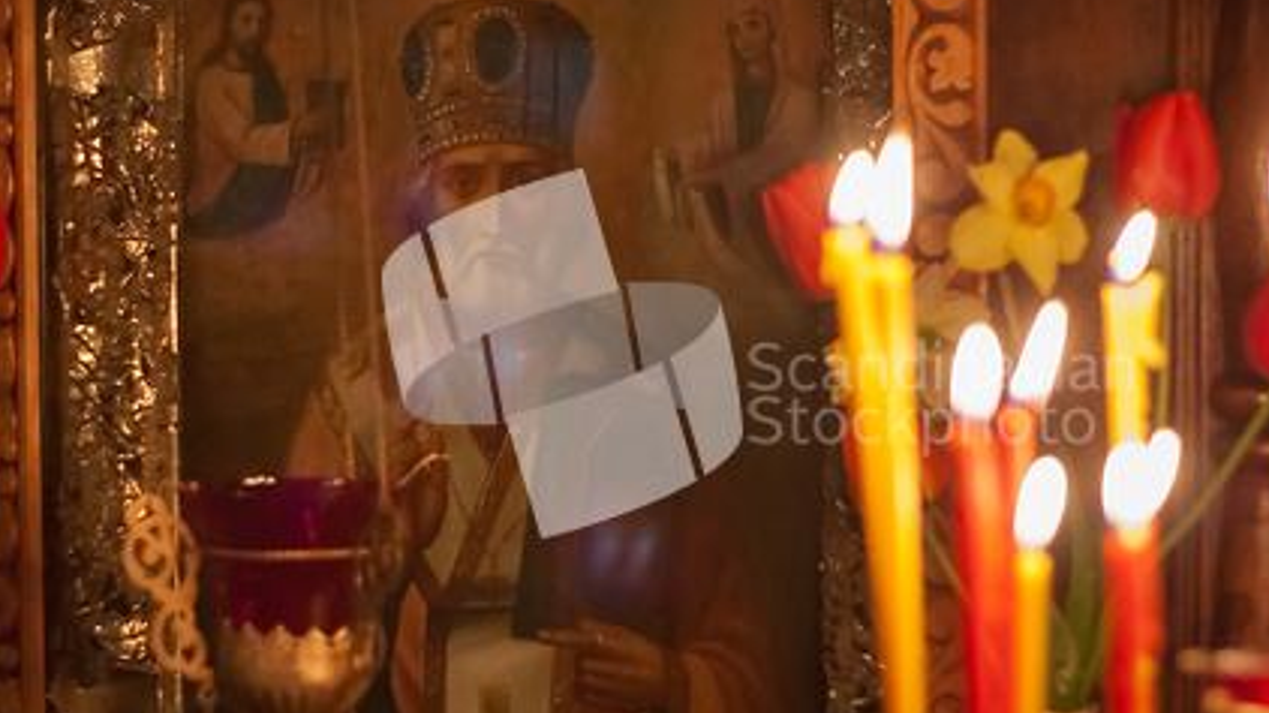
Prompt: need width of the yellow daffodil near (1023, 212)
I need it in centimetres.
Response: 5.7 centimetres

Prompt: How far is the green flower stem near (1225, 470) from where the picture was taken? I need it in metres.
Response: 1.124 metres

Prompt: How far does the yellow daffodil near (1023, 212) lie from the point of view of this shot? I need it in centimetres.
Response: 113.8 centimetres

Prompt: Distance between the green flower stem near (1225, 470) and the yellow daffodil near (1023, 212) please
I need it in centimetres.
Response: 13.7 centimetres

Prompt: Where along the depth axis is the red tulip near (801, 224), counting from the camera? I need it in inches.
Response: 44.0 inches

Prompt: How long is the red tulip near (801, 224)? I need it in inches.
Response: 2.1 inches

